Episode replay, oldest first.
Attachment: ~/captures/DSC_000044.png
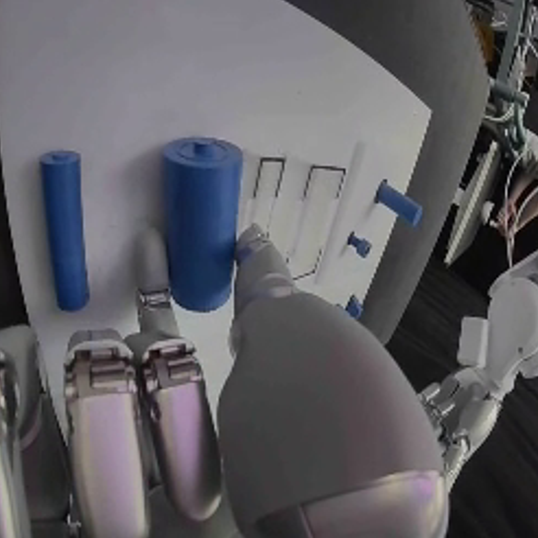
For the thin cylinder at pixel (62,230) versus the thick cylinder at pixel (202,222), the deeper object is the thick cylinder.
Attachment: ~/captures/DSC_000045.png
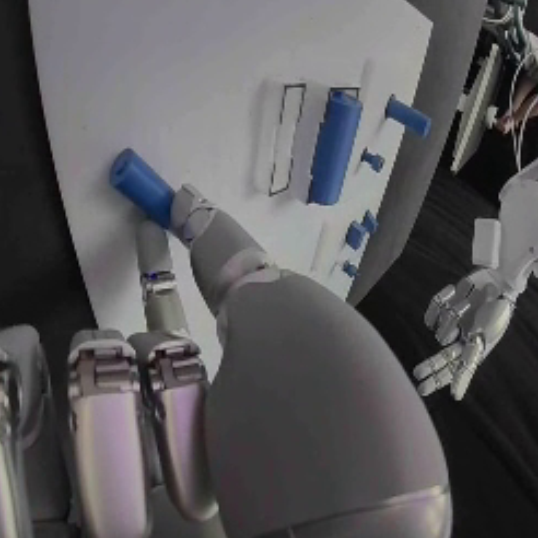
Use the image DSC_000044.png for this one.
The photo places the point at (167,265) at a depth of 13.1 cm.
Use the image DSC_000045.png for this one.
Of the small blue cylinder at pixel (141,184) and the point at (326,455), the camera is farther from the small blue cylinder at pixel (141,184).
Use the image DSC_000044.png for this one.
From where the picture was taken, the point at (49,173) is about 7.8 cm away.
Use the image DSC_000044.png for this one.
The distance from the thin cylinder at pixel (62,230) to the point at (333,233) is 20.8 cm.
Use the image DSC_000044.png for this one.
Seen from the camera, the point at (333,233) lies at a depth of 25.2 cm.
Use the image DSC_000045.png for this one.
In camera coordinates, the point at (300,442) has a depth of 5.4 cm.
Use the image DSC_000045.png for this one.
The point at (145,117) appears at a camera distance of 11.0 cm.
